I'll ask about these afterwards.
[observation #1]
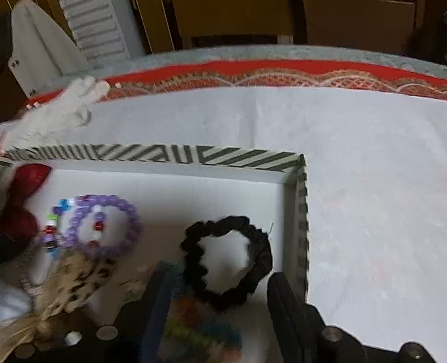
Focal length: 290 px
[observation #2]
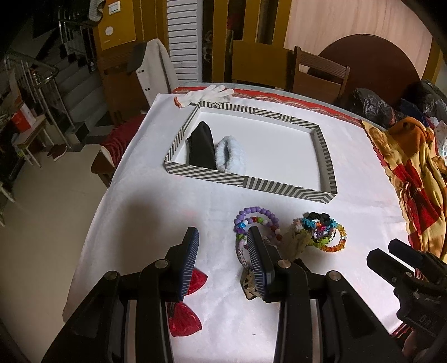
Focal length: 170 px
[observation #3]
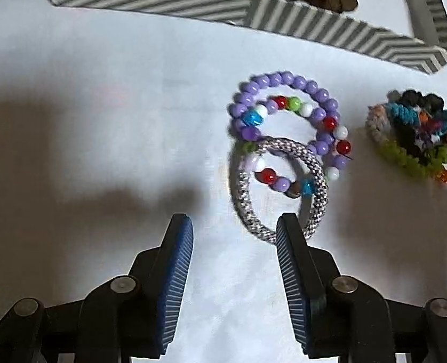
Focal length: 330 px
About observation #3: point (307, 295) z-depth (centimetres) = 7.8
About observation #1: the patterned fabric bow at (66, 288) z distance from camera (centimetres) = 16.0
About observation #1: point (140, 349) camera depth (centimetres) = 6.8
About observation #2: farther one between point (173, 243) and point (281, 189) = point (281, 189)
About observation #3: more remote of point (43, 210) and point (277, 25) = point (277, 25)
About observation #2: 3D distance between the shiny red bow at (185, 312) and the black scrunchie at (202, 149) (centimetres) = 27.3
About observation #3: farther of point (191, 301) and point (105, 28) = point (105, 28)
